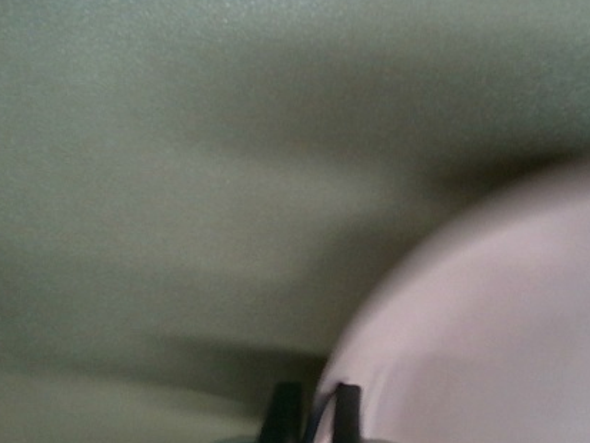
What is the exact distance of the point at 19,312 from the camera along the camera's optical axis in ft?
0.579

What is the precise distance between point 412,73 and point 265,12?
40 millimetres

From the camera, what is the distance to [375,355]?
0.555 feet

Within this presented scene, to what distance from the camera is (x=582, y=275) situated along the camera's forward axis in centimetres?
15.2

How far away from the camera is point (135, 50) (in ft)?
0.485

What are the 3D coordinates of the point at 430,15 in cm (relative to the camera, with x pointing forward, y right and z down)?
(13.7, 3.4, -5.2)

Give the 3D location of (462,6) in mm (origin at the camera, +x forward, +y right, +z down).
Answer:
(135, 42, -54)

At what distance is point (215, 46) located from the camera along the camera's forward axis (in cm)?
14.5

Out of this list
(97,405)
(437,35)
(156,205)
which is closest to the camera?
(437,35)

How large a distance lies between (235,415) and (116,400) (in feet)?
0.126

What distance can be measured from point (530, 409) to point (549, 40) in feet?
0.372

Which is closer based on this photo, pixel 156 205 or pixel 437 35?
pixel 437 35

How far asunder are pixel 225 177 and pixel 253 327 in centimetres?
4.7

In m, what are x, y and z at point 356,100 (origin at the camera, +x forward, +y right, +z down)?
(0.146, 0.016, -0.032)

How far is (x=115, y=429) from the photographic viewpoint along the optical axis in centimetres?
18.7

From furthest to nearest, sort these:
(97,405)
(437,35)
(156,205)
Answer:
(97,405), (156,205), (437,35)

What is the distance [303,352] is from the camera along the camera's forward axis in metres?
0.171

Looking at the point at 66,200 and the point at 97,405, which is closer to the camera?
the point at 66,200

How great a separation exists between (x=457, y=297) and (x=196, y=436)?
0.097 metres

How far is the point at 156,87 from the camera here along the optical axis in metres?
0.150

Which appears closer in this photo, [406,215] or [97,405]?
[406,215]

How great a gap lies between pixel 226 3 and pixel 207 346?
0.099m

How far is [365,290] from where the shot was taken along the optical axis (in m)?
0.162
